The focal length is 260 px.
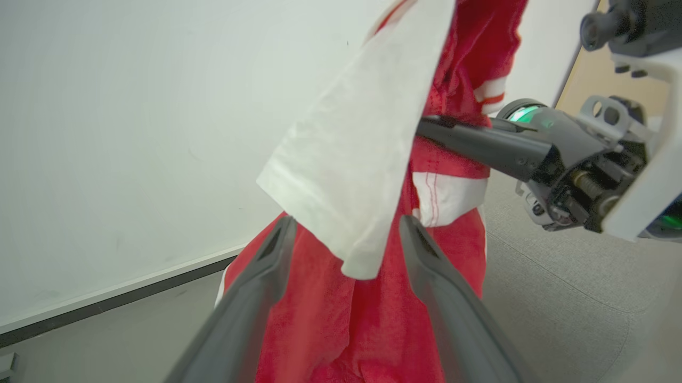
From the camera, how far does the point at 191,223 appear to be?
65.9cm

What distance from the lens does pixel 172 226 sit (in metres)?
0.636

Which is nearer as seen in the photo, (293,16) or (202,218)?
(293,16)

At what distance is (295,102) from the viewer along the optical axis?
0.659m

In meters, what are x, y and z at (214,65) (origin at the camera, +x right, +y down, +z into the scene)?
(-0.262, -0.287, 0.526)

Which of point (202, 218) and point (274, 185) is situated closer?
point (274, 185)

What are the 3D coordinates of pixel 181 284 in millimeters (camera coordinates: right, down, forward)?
(-452, 230, 723)

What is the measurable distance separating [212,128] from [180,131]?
2.59 inches

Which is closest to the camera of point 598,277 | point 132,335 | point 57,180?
point 598,277

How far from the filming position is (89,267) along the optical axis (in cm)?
57.1

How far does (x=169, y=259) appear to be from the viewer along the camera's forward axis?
66.9cm

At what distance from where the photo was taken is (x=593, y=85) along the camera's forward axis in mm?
1139

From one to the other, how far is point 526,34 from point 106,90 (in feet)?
4.378

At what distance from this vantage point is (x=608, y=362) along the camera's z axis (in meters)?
0.356

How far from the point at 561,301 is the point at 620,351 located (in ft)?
0.327

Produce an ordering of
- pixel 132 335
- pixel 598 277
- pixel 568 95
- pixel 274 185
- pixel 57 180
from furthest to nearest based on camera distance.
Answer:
pixel 568 95 > pixel 132 335 > pixel 57 180 > pixel 598 277 > pixel 274 185

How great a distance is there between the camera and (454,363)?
6.1 centimetres

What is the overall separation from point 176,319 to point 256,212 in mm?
336

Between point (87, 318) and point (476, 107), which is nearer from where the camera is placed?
point (476, 107)

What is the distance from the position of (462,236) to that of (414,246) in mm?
102

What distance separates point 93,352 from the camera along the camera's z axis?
0.551 metres

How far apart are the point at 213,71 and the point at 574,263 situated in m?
0.753

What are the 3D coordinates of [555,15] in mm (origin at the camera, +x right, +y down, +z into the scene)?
(890, -780, 1011)
